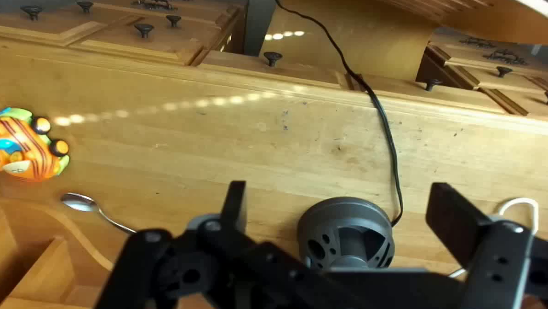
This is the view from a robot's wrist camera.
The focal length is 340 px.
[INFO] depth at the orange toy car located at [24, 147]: 50.8 centimeters
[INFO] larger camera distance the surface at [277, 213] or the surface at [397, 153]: the surface at [277, 213]
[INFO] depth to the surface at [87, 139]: 55.4 centimeters
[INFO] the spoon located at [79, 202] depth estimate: 60.8 centimeters
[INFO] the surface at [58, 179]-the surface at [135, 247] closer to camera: the surface at [135, 247]
